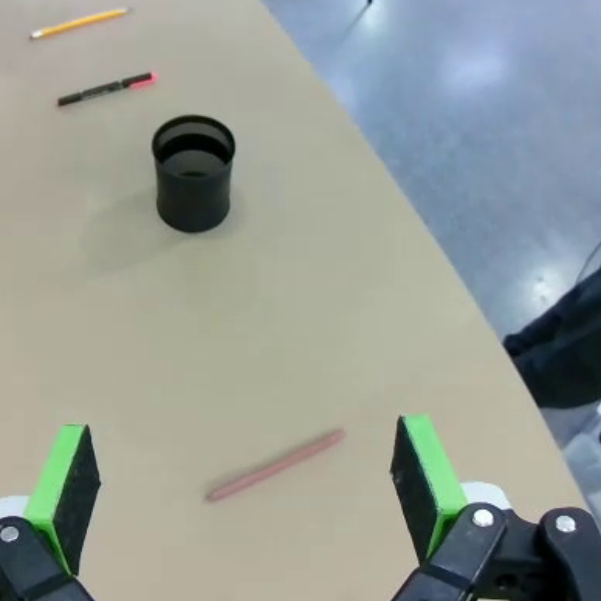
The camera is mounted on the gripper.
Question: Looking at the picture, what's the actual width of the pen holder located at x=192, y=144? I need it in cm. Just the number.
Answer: 7.1

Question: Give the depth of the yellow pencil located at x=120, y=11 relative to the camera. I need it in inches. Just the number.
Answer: 30.4

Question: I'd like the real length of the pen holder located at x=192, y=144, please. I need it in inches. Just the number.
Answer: 4.9

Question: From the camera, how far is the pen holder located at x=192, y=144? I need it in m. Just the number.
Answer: 0.568

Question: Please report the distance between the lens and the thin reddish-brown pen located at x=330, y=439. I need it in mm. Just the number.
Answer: 509

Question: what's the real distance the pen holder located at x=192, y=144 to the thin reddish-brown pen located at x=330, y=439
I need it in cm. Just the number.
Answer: 32.3

